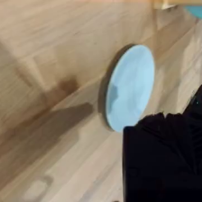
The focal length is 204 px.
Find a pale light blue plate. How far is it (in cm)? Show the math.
Position in the image: (130, 87)
Edge pixels: (115, 130), (144, 45)
Apparent size = √((144 − 115)² + (130 − 45)²) = 90 px
True size ≈ 11.2 cm
Depth = focal length × true size ÷ apparent size = 204 × 11.2 ÷ 90 = 25.4 cm
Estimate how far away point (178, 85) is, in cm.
46.1
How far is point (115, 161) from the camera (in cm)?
30.3
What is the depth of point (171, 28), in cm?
33.4
